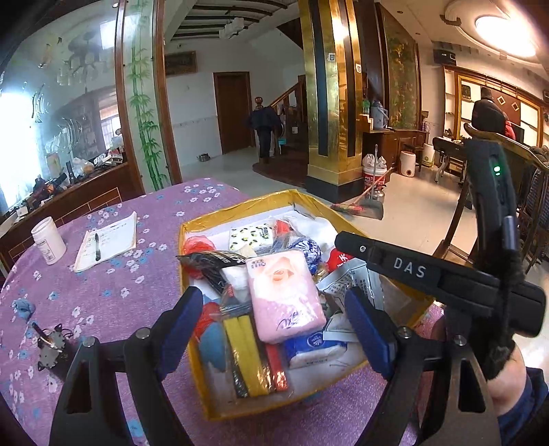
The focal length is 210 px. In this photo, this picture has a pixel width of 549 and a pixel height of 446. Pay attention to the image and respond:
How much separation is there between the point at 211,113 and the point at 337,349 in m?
5.02

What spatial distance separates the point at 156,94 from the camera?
3.144 feet

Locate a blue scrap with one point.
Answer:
(23, 308)

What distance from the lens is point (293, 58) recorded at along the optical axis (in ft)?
12.96

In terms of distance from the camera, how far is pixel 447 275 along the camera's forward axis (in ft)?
0.25

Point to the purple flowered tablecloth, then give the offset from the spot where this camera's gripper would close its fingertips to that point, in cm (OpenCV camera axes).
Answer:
(103, 298), offset (-27.9, 7.5, 11.7)

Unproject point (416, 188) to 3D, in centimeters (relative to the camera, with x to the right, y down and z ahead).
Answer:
(207.5, -63.5, 252.5)

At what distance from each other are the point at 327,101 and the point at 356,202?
1046 millimetres

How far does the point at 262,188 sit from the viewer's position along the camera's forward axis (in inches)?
103.26

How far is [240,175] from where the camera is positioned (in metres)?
3.18

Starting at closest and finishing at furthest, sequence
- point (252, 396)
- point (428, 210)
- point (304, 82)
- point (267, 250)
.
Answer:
point (252, 396) → point (267, 250) → point (428, 210) → point (304, 82)

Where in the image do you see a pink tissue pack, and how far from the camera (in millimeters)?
[284, 294], 170 millimeters

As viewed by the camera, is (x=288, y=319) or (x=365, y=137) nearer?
(x=288, y=319)

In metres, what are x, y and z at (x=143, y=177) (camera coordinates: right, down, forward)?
(-0.846, -0.349, 1.149)

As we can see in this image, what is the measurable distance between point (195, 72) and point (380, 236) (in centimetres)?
470.2

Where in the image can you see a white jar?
(48, 241)

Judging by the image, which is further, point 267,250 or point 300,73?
point 300,73

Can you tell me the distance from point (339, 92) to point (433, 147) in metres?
2.29

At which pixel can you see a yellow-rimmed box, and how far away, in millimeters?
[239, 206], 377 millimeters

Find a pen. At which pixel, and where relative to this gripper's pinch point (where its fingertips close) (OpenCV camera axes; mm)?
(97,250), offset (-405, 9, 228)

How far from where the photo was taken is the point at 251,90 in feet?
14.37

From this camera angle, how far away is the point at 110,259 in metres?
0.34

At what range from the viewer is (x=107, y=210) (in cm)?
51.7
